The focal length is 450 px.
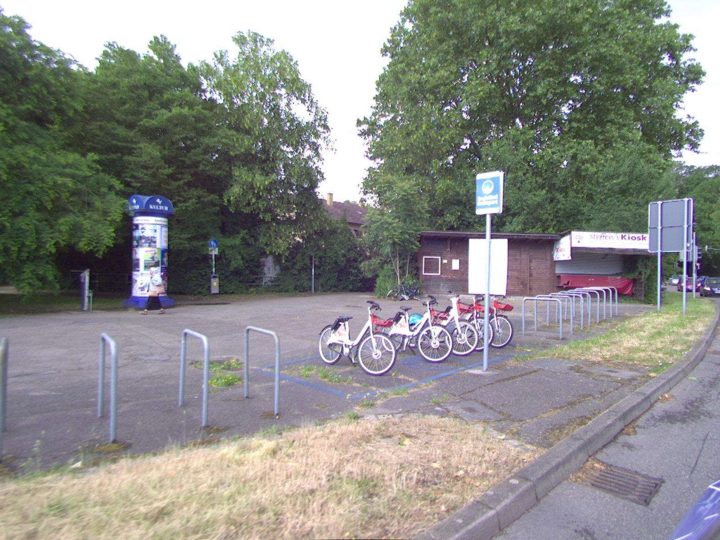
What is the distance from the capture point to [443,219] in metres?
22.5

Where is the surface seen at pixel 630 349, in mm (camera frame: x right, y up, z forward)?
(4946, -1407, 8140)

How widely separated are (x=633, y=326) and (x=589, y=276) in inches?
350

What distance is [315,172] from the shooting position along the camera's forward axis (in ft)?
80.5

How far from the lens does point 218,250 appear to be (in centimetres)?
2160

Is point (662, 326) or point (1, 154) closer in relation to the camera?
point (662, 326)

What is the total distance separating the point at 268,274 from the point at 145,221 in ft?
33.8

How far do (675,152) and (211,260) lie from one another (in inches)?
1094

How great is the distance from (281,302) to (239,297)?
11.8ft

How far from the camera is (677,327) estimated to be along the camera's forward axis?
1012cm

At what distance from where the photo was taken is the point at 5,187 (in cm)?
1410

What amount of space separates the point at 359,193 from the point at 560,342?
64.2ft

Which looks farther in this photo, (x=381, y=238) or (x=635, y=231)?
(x=381, y=238)

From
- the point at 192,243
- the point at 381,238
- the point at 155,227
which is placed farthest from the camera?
the point at 381,238

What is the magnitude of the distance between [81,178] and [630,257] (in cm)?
2256

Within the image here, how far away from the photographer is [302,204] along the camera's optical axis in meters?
27.1

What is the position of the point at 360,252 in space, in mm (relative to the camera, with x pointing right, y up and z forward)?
(19, 1147, 30150)

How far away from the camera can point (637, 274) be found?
18.8 meters

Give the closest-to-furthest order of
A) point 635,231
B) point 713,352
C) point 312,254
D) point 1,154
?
point 713,352
point 1,154
point 635,231
point 312,254

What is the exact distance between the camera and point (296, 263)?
26.9 metres

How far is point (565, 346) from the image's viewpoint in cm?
866

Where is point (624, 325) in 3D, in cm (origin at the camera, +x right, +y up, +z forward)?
(676, -135, 1134)

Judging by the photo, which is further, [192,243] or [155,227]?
[192,243]
